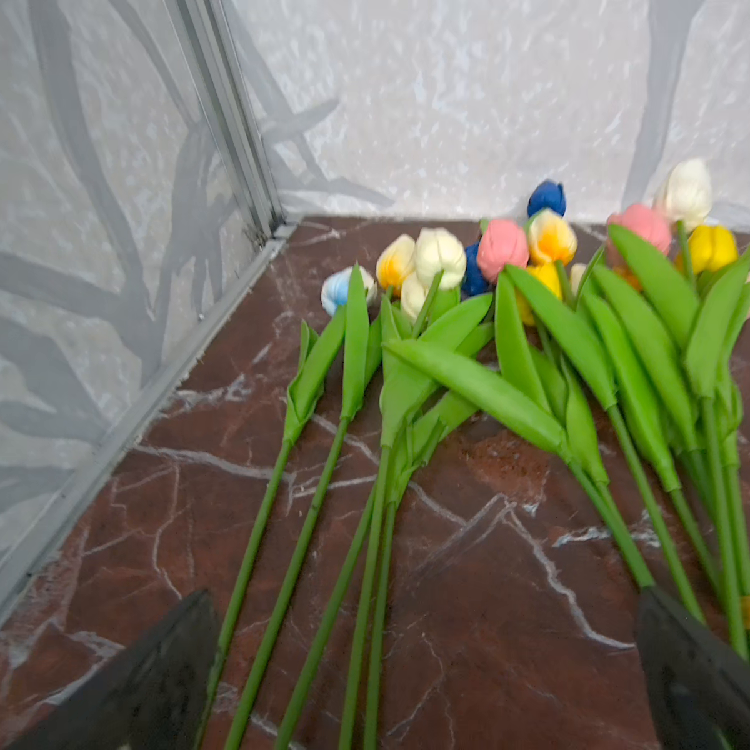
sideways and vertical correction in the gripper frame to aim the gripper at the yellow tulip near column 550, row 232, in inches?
3.6in right and 1.5in up
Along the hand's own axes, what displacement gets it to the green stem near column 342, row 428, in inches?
1.8in left, 1.9in down and 5.6in forward
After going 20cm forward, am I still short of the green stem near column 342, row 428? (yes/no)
no
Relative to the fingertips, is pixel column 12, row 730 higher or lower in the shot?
lower
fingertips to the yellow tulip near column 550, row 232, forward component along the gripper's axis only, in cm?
24.7cm
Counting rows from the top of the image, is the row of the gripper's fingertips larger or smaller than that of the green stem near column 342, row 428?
larger
